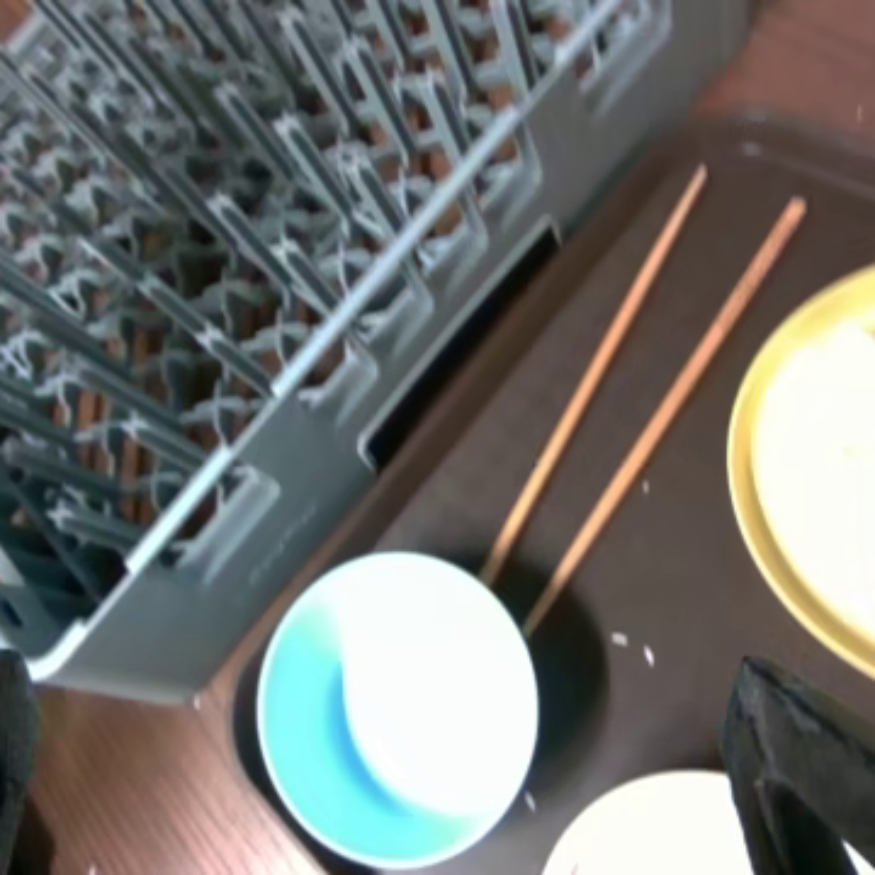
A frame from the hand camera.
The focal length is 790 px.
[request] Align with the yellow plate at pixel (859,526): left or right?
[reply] For the yellow plate at pixel (859,526), it's right.
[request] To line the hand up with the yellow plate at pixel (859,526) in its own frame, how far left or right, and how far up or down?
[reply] The gripper should go 194 mm to the right and 92 mm down.
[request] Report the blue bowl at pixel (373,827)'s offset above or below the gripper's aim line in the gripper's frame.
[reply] The up/down offset of the blue bowl at pixel (373,827) from the tool axis, in the gripper's own frame, is 208 mm down.
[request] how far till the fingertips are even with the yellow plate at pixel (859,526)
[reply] About 199 mm.
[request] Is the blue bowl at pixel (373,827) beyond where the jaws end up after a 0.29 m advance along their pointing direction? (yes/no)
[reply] No
